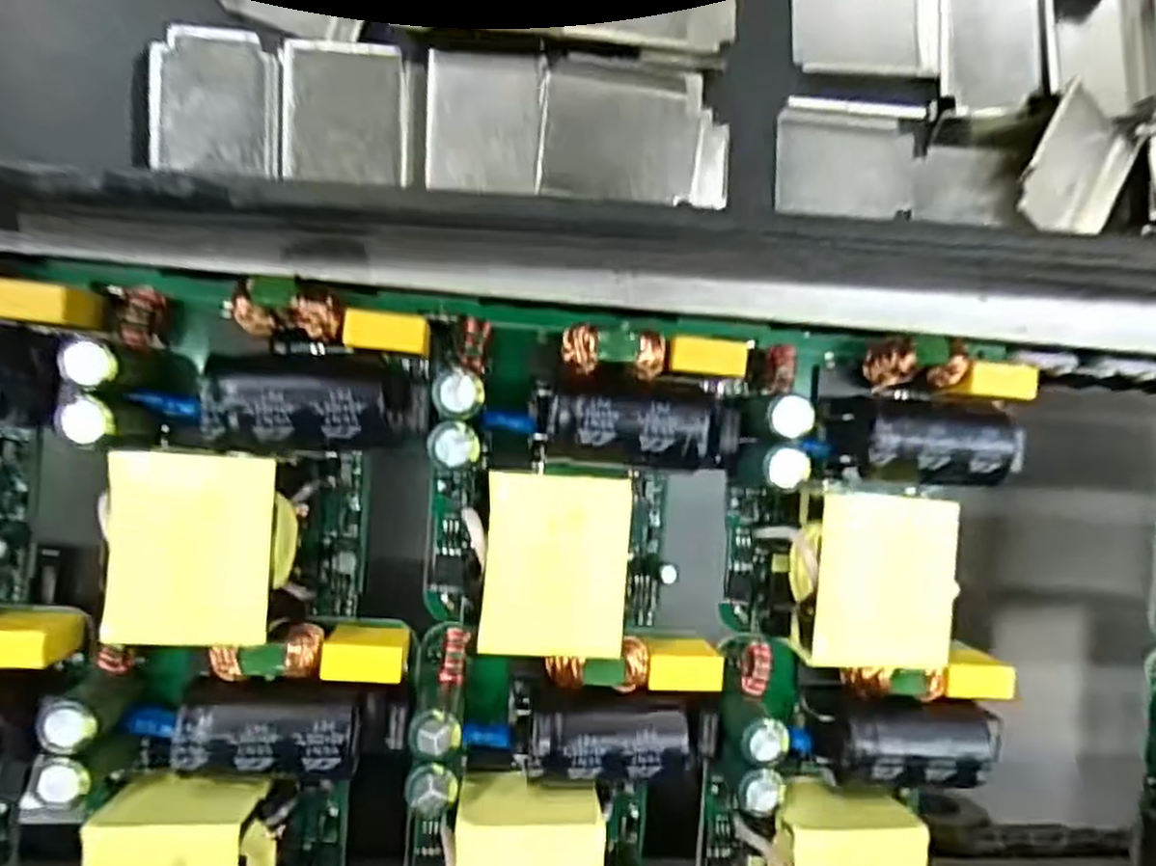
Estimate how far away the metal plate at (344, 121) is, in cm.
11.2
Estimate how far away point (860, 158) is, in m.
0.124
